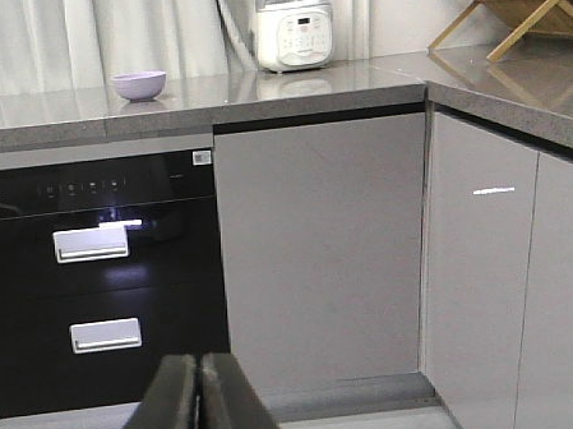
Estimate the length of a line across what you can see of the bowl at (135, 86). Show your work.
Physical span ~ 11.5 cm
Endpoints: (115, 89), (164, 83)
Span in pixels = sqrt((164 - 115)**2 + (89 - 83)**2) = 49 px
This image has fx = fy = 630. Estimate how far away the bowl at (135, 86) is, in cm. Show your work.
Depth = focal length * physical span / span in pixels = 630 * 11.5 / 49 = 147.9 cm
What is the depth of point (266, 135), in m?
1.357
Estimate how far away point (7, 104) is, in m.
1.711
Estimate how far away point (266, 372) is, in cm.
157.5
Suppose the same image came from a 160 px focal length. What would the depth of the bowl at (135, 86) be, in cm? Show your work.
Depth = focal length * physical span / span in pixels = 160 * 11.5 / 49 = 37.6 cm
